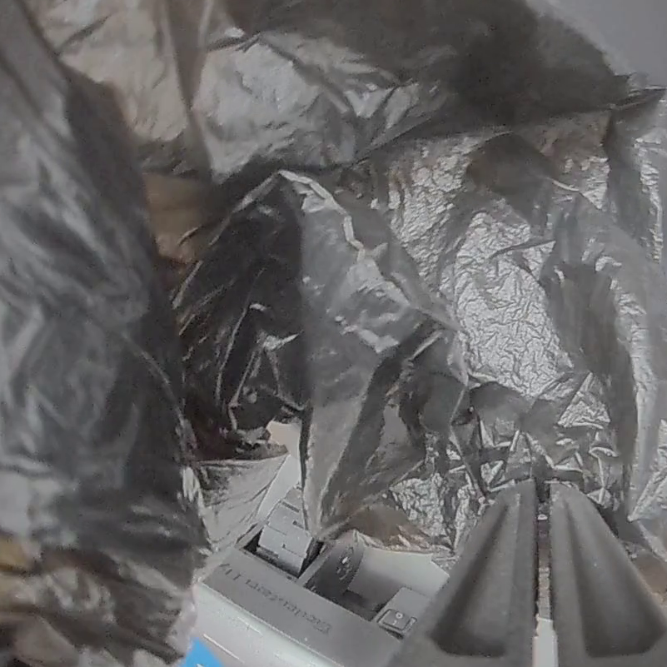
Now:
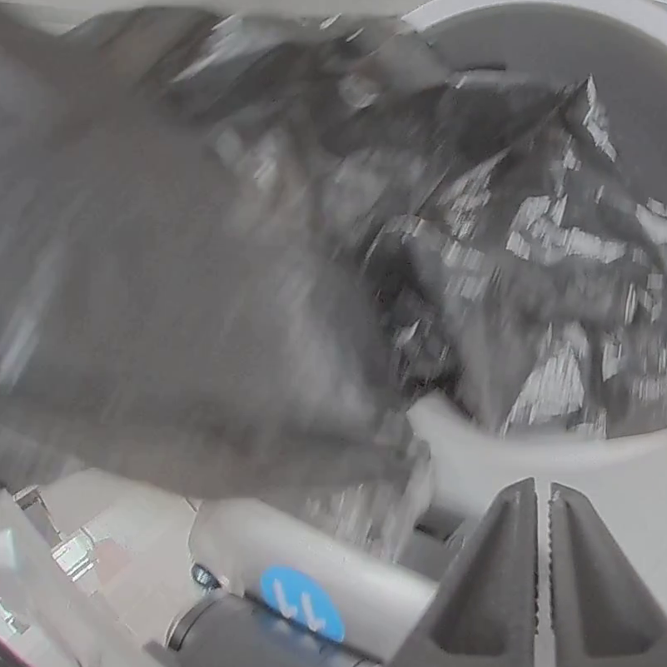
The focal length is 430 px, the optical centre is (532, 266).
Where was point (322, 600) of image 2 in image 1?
out of view
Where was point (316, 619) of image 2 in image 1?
out of view
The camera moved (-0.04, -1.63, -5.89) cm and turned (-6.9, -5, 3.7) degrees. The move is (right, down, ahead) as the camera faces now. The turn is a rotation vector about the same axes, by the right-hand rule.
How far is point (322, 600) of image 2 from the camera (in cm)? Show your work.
In image 1: out of view, so can't triangulate
Depth by eye ≈ 31.5 cm
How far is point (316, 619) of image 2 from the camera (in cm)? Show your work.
In image 1: out of view, so can't triangulate
Depth by eye ≈ 31.2 cm
